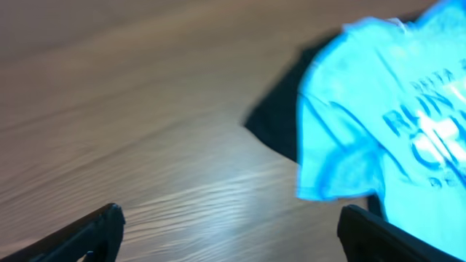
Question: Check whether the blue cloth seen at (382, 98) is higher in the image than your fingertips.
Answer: Yes.

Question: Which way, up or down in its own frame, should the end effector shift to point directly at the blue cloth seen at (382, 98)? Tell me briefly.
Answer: It's down in the gripper's frame.

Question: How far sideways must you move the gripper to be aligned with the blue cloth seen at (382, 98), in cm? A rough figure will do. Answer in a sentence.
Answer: Measured left/right from the fingertips, the blue cloth seen at (382, 98) sits 24 cm to the right.

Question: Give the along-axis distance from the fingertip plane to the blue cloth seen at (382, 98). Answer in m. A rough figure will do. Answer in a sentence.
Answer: In the gripper's forward direction, the gap from the tips to the blue cloth seen at (382, 98) measures 0.30 m.

